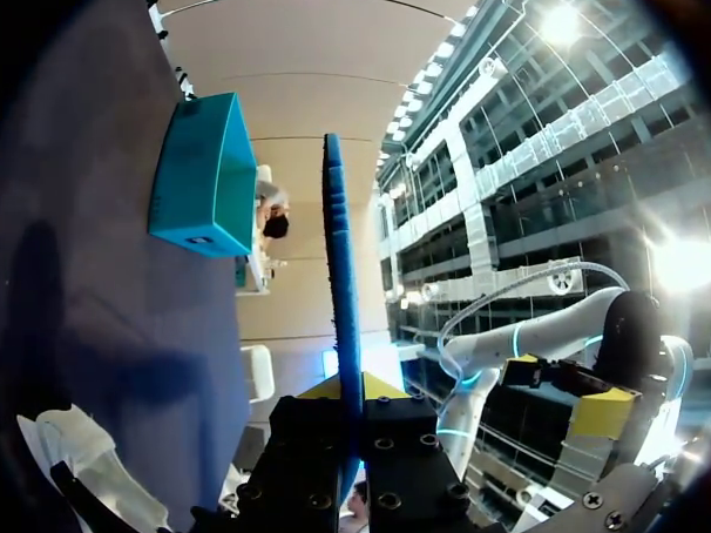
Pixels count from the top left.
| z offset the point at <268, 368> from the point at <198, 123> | 4.4 ft. |
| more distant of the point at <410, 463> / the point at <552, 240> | The point at <552, 240>. |
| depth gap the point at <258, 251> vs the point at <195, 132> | 5.0 ft. |
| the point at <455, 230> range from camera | 18.5 ft. |
